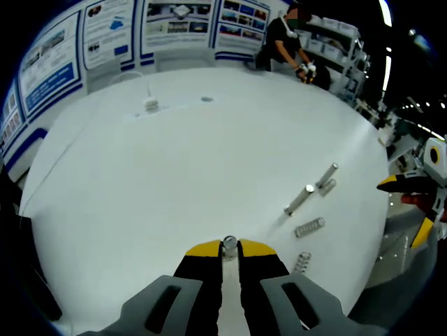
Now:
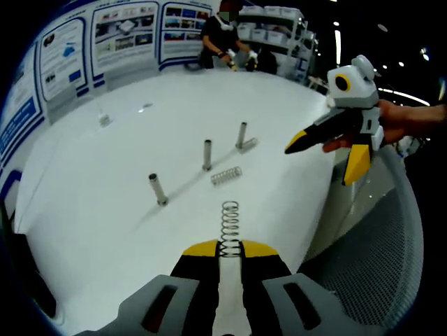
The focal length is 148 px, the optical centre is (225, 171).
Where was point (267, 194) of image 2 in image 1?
[340, 251]
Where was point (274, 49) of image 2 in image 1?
[329, 64]
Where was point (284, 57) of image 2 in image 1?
[338, 75]
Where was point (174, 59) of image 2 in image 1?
[228, 53]
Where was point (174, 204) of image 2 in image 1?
hidden
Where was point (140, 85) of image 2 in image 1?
[194, 73]
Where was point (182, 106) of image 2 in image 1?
[251, 111]
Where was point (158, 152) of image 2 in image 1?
[228, 172]
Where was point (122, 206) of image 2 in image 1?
[175, 246]
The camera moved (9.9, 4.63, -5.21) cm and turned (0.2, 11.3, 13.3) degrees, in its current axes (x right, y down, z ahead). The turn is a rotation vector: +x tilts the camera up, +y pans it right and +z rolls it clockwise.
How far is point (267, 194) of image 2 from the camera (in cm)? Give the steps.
Same point in image 1: (340, 251)
Lens distortion: too large to triangulate
Estimated depth: about 24.1 cm
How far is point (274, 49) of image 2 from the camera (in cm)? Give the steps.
Same point in image 1: (329, 64)
Lens distortion: too large to triangulate
Estimated depth: about 187.7 cm
